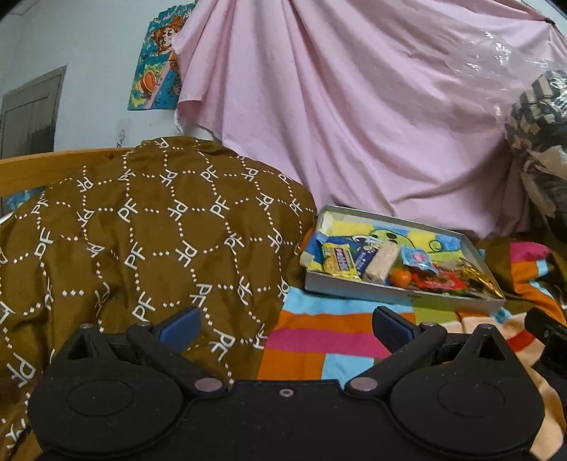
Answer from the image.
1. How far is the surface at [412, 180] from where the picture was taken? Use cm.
Around 54.1 cm
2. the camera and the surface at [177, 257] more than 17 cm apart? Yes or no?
Yes
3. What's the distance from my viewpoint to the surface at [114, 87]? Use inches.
Around 24.6 in
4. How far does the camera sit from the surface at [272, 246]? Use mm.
Around 392 mm
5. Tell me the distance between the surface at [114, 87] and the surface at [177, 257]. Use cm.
Around 74.6 cm
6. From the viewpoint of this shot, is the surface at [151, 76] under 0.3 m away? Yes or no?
No
